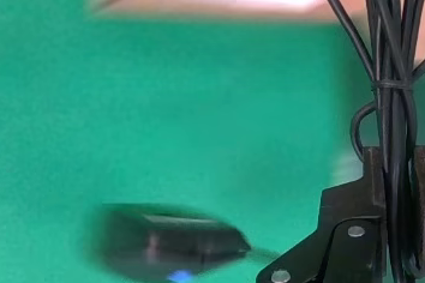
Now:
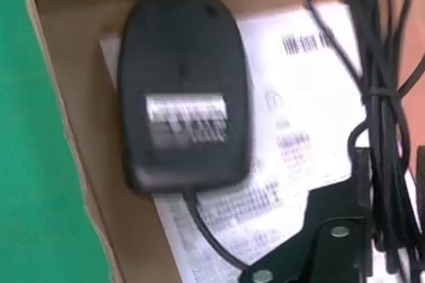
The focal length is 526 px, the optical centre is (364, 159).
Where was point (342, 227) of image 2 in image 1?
on the gripper
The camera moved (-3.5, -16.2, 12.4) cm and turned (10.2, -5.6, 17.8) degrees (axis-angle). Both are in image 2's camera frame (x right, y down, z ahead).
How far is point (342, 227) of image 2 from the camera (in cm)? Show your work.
Match in image 1: it moves with the camera, so can't triangulate
Depth by eye ~ 11.4 cm
